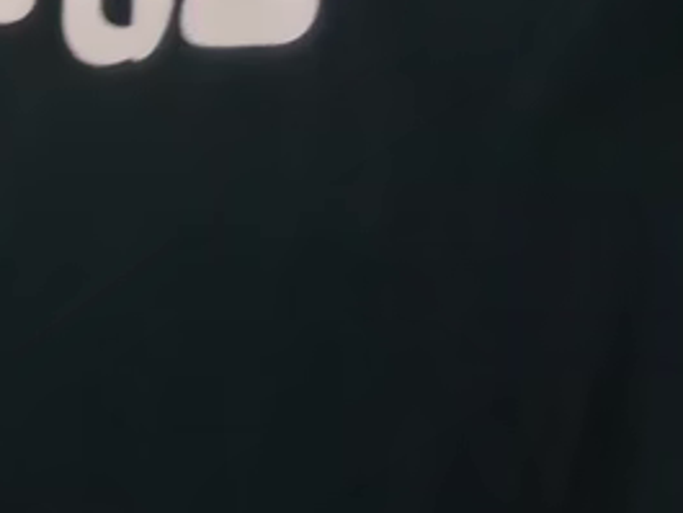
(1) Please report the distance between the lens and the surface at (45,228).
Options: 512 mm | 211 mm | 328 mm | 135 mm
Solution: 328 mm
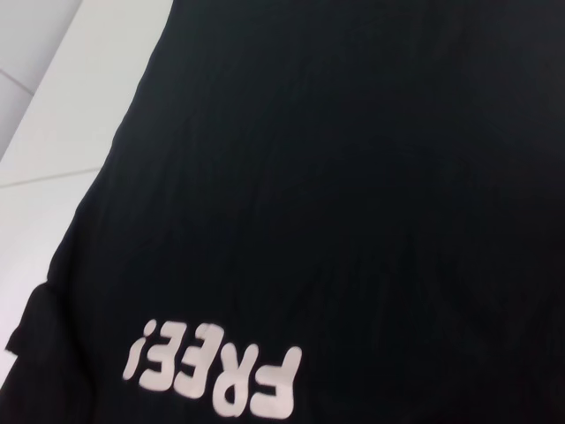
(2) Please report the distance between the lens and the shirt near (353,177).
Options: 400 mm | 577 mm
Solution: 400 mm
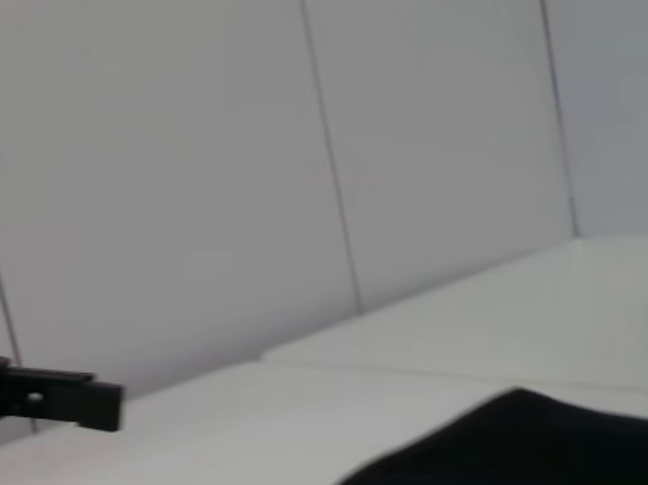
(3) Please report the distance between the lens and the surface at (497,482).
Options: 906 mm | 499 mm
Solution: 499 mm
